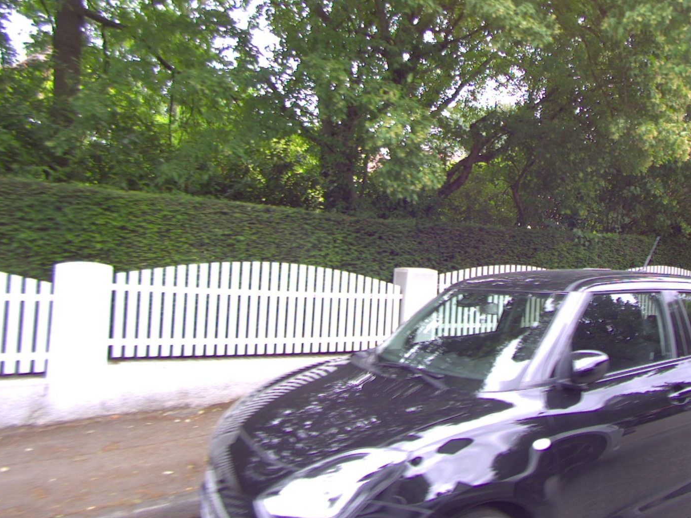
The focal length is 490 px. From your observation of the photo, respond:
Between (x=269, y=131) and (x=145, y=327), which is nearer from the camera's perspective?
(x=145, y=327)

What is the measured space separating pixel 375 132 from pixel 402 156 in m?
0.75

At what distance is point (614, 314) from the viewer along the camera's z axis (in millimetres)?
2787

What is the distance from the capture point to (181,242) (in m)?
5.42

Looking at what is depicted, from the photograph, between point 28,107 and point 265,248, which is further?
point 28,107

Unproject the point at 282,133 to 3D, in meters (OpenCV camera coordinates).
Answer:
(-0.76, -1.50, 6.28)

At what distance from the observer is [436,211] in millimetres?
7922

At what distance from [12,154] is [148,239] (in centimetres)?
263

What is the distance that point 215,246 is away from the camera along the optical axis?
5.59 metres

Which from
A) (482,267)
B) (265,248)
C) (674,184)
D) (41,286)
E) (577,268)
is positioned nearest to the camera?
(41,286)

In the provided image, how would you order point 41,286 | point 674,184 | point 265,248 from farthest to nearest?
point 674,184 > point 265,248 > point 41,286

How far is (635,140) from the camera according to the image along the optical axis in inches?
209

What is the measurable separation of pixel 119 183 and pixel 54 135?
2.79 ft

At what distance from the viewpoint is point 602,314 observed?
2886mm

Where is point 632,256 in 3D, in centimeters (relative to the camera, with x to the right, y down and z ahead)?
(521, -4, 845)

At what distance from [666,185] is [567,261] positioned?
4307 mm

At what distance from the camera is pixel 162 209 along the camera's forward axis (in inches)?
210

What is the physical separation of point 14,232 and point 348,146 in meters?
4.33

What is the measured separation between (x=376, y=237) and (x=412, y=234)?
52 centimetres

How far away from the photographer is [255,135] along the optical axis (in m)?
6.07

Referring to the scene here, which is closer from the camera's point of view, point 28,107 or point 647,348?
point 647,348

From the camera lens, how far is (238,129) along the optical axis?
6.22 m

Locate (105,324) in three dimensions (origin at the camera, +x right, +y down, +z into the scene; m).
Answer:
(-2.33, 0.62, 5.15)
